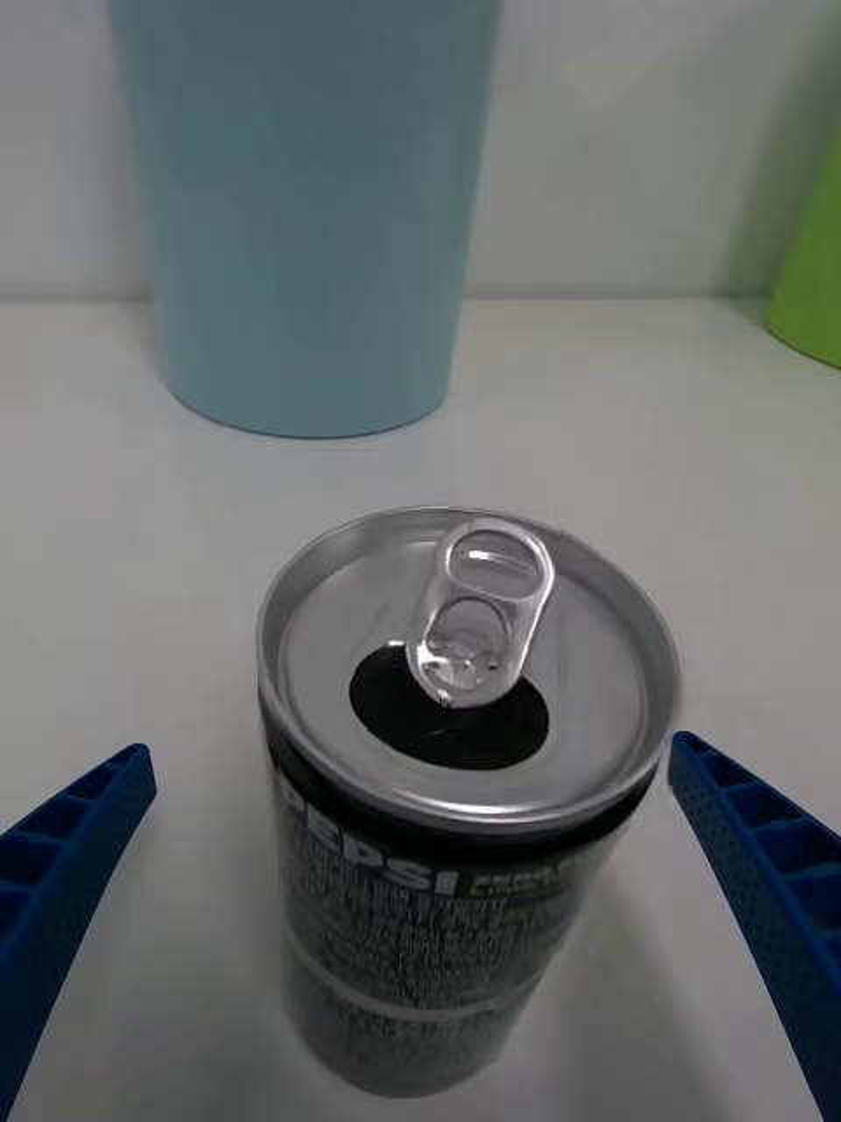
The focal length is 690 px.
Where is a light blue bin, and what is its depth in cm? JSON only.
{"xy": [296, 193], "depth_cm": 24.8}
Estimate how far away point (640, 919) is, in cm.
14.8
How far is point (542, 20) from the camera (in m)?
0.386
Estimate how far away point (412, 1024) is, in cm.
9.9
